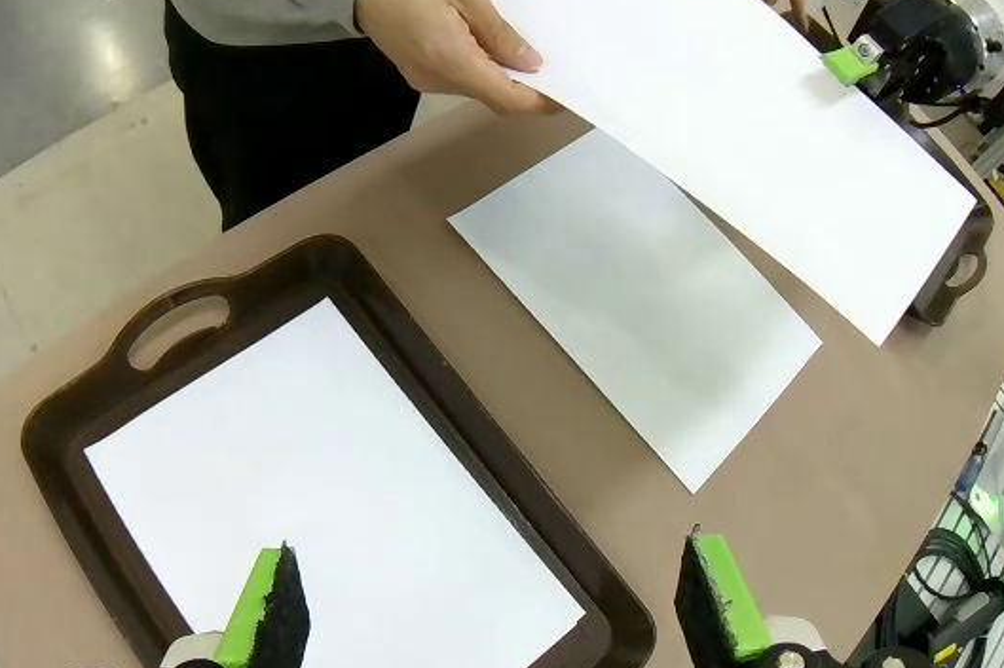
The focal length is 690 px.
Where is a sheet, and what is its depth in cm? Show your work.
Position in the image: (646, 293)
Edges: (534, 168), (758, 419)
Span in the image = √((758 − 534)² + (419 − 168)²) = 336 px
Physical span ≈ 29.3 cm
Distance from the camera = focal length × physical span ÷ span in the image = 690 × 29.3 ÷ 336 = 60.2 cm
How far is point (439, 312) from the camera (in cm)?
52.4
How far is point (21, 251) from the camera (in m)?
1.361
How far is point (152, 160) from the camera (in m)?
1.524
